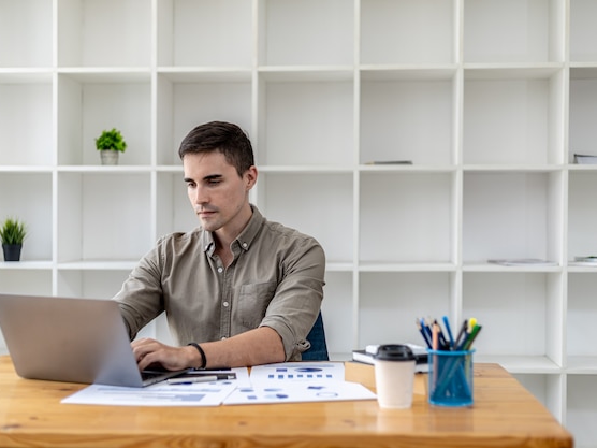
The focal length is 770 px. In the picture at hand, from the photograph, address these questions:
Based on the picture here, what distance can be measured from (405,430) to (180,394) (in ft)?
1.65

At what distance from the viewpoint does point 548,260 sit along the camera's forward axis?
11.7 ft

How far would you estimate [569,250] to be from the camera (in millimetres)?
3579

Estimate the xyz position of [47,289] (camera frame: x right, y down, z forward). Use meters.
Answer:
(-1.24, 0.32, 3.78)

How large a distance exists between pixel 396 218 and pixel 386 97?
578 millimetres

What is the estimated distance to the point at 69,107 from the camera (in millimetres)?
3568

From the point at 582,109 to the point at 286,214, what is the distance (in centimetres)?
147

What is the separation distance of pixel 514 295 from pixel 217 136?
189 cm

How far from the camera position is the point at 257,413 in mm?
1465

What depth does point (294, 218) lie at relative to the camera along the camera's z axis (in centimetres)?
366

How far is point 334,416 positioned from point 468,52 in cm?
257

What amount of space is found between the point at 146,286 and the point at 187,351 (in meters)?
0.60

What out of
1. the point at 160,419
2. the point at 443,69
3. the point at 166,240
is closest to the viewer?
the point at 160,419

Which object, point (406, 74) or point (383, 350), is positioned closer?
point (383, 350)

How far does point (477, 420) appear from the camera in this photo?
1.43m

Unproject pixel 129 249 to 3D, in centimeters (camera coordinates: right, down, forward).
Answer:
(-82, 13, 373)

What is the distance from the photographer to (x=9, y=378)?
5.95 feet

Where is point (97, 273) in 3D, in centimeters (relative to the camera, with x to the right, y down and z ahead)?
(-99, 24, 376)

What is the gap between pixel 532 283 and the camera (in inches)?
143

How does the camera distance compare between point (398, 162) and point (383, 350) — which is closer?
point (383, 350)

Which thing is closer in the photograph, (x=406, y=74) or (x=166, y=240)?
(x=166, y=240)

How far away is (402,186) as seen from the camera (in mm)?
3638

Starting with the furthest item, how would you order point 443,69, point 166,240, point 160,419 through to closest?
point 443,69, point 166,240, point 160,419
